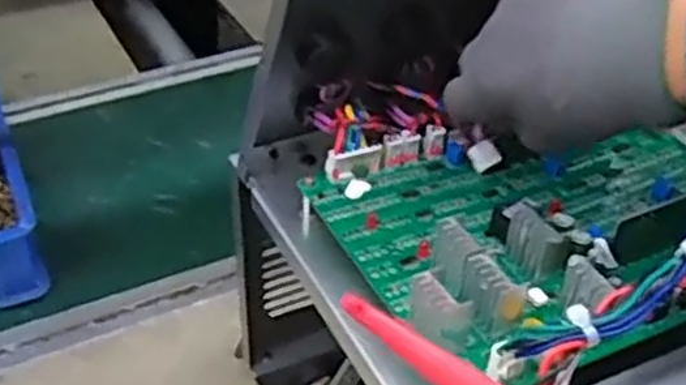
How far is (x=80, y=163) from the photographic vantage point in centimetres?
88.7

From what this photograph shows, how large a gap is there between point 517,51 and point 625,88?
5.1 centimetres

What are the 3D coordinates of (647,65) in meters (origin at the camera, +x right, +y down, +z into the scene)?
(0.132, -0.055, 0.374)

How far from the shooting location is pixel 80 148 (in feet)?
2.984

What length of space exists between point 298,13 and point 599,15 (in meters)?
0.140

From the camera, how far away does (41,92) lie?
40.13 inches

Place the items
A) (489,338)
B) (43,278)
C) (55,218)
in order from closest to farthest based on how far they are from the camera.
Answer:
(489,338)
(43,278)
(55,218)

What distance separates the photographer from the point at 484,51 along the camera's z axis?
40.1 cm

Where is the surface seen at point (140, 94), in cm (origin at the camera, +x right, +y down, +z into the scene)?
(-23.5, -11.3, 98.5)

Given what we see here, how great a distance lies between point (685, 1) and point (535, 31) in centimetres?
6.5

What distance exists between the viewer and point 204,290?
2.462 feet

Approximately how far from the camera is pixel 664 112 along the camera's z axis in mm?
373

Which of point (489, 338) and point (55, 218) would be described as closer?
point (489, 338)

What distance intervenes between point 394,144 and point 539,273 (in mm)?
105

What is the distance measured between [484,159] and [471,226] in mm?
49

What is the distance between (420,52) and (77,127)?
59.3 cm

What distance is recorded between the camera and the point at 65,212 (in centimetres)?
82.8

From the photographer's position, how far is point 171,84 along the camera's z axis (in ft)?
3.267

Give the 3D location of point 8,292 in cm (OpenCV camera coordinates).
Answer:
(-28.8, 8.6, 72.1)

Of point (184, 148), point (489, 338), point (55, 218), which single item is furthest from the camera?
point (184, 148)

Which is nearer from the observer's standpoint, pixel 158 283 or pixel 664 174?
pixel 664 174

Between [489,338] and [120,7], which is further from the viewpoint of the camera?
[120,7]

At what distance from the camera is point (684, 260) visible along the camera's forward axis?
31.9 cm
